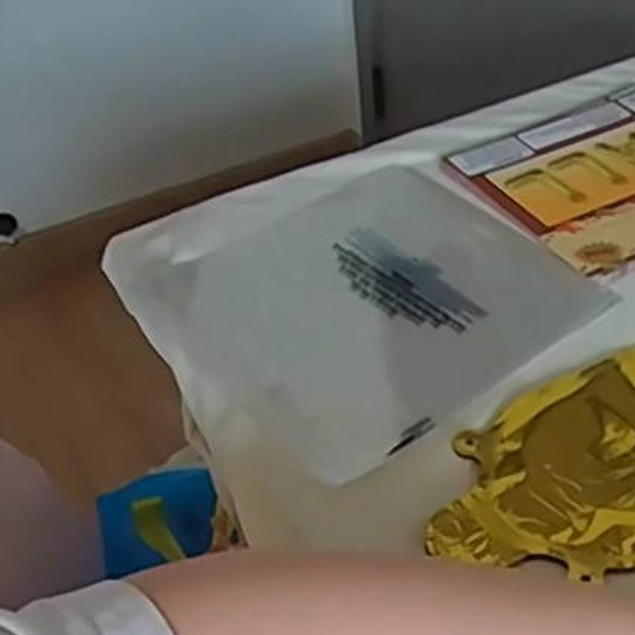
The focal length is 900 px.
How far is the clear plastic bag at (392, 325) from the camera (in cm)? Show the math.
Opposite edges: (170, 273), (614, 302)
Actual span ≈ 26.1 cm
Span in the image = √((614 − 170)² + (302 − 273)²) = 445 px
Depth = focal length × actual span / span in the image = 900 × 26.1 / 445 = 52.8 cm
